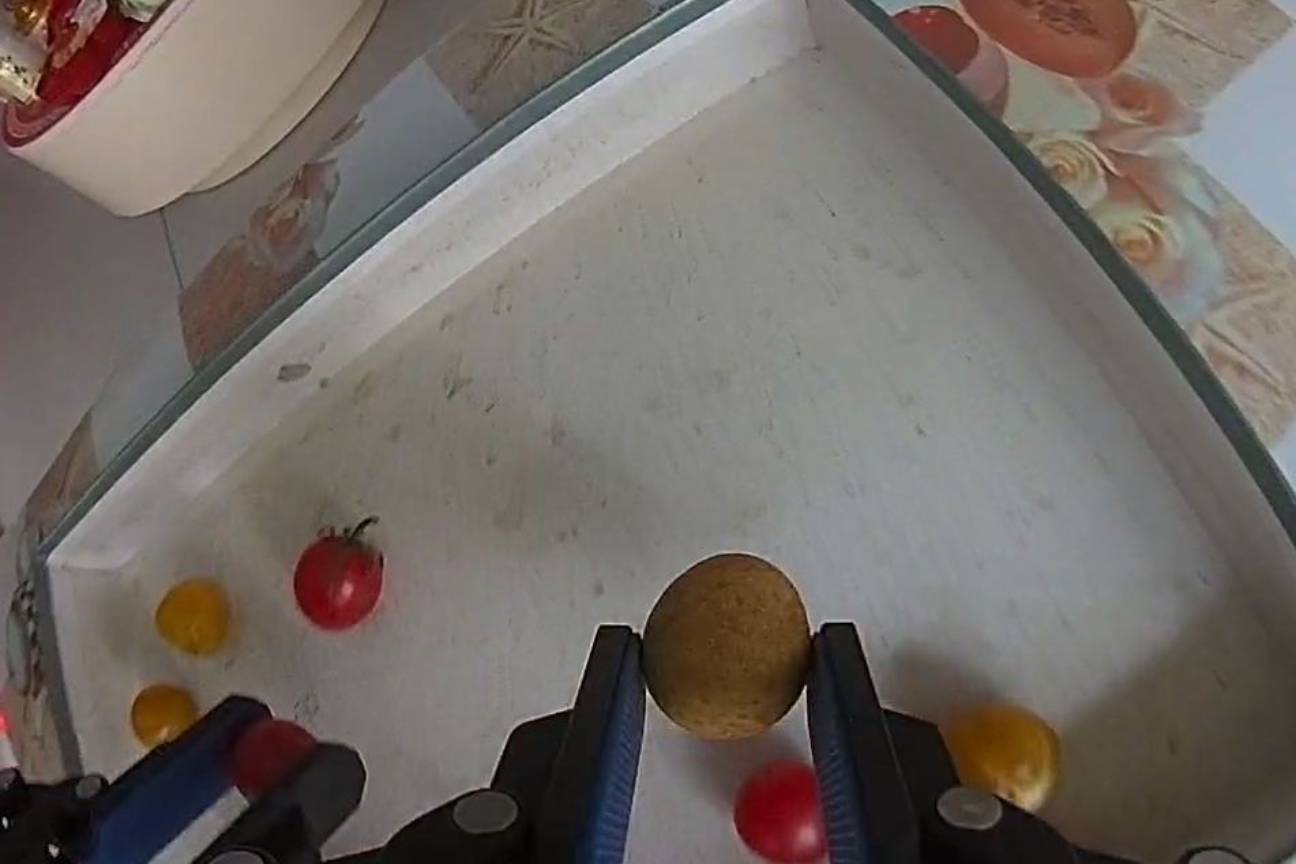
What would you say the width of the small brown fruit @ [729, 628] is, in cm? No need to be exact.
Approximately 2 centimetres
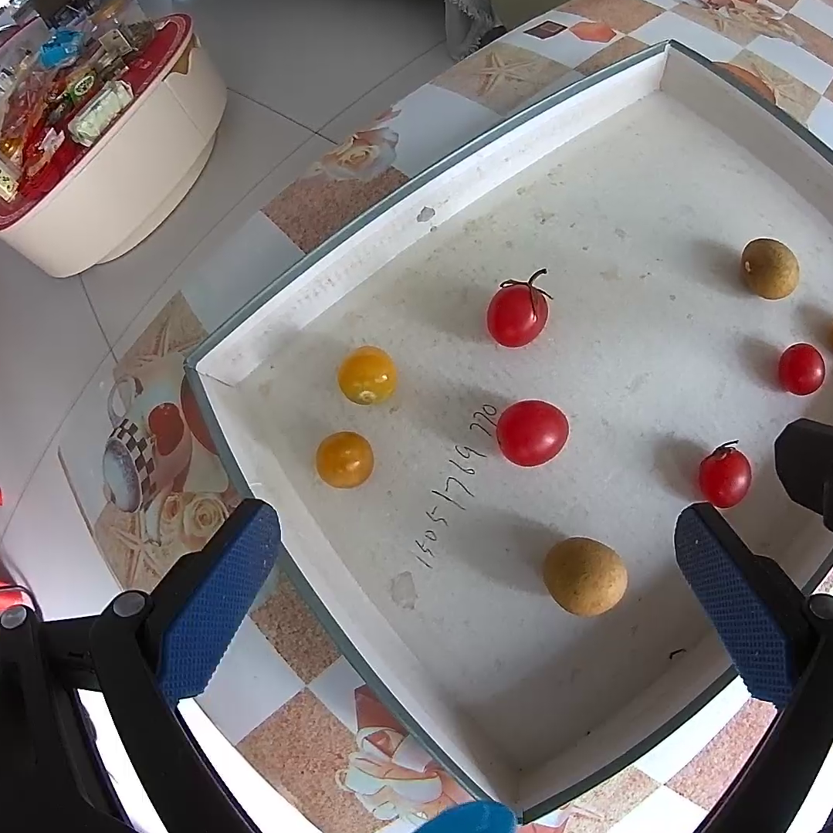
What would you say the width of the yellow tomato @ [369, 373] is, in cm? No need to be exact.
Approximately 2 centimetres
